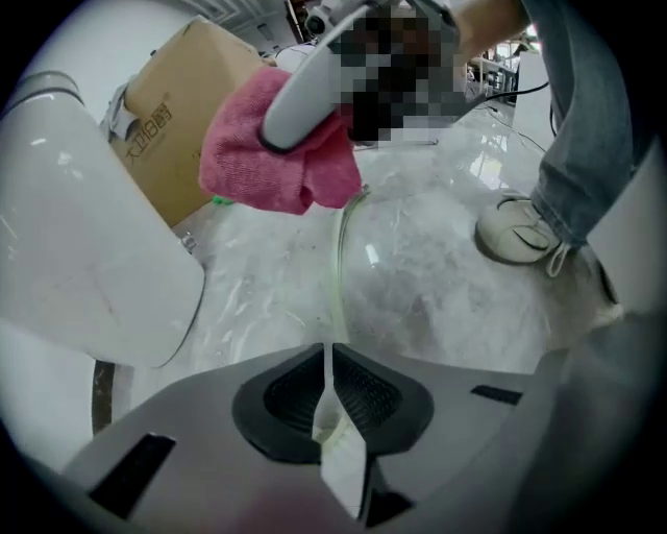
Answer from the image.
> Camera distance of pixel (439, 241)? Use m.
~0.191 m
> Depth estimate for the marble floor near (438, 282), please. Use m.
~0.165 m
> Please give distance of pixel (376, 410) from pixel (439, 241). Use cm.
~21.1 cm
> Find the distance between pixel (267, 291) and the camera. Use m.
~0.227 m
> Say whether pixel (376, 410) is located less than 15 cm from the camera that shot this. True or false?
True
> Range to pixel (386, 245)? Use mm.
~212 mm
